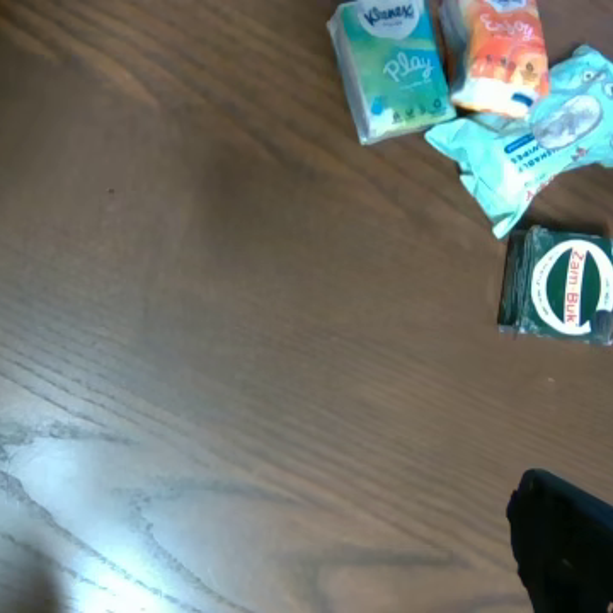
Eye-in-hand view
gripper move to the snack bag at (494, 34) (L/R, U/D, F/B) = 14 centimetres to the right / 7 centimetres up / 26 centimetres forward
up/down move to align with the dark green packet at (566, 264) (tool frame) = 5 centimetres down
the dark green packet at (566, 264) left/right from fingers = 19 centimetres to the right
